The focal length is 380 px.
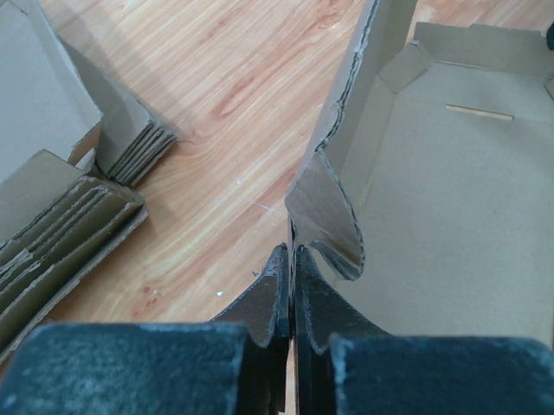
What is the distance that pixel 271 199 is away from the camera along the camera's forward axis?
0.292 metres

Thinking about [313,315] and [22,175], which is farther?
[22,175]

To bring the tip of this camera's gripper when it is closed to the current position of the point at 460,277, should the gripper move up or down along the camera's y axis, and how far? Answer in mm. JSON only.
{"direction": "down", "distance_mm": 28}

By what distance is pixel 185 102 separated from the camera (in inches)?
13.59

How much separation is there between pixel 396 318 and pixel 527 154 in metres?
0.152

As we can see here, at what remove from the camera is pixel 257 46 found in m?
0.353

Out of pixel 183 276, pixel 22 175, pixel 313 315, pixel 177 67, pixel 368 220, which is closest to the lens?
pixel 313 315

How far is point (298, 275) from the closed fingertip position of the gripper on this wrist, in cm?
3.8

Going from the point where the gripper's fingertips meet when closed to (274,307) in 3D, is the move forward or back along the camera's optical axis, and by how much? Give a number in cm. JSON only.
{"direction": "back", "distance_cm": 6.2}

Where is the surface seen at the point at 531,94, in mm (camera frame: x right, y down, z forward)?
(190, -84, 268)

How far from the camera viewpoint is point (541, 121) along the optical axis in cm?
26.4

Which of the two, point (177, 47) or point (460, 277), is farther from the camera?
point (177, 47)

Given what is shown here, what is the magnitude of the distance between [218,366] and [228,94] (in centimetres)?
33.0

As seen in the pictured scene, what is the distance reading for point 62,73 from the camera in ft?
0.969

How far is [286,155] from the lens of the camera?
304 millimetres

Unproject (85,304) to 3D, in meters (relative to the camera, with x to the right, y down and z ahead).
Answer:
(-0.146, 0.075, 0.291)

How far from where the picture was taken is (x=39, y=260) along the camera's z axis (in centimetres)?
23.7

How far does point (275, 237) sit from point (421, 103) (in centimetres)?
15.5

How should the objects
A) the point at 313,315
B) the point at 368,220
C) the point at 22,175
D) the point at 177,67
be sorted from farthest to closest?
the point at 177,67
the point at 368,220
the point at 22,175
the point at 313,315

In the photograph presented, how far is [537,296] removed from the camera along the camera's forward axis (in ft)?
0.740

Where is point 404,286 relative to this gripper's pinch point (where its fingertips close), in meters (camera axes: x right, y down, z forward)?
(0.078, 0.034, 0.093)

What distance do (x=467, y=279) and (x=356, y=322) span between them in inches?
7.67

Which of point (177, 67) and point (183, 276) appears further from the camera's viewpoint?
point (177, 67)

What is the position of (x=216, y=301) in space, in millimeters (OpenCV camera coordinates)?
(-43, 68, 271)

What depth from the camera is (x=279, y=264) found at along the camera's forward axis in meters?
0.119

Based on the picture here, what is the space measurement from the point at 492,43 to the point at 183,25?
0.285 meters

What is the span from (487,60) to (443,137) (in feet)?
0.224
